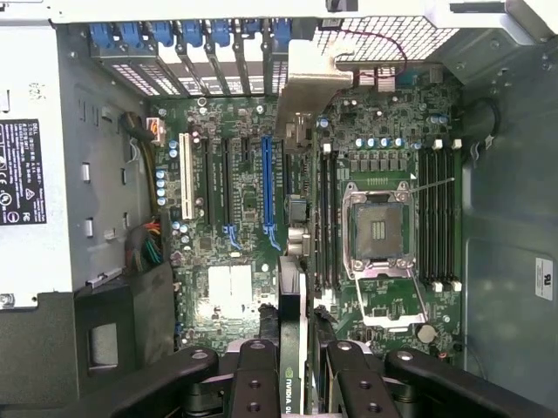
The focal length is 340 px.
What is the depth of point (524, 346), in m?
0.27
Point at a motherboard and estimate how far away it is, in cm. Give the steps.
Position in the image: (370, 192)
Edges: (170, 221), (460, 216)
Size in the image = √((460 - 170)² + (221 - 216)²) = 290 px
Physical size ≈ 30.5 cm
Depth = focal length · physical size / size in the image = 340 · 30.5 / 290 = 35.8 cm
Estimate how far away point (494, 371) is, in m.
0.32
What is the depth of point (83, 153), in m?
0.23
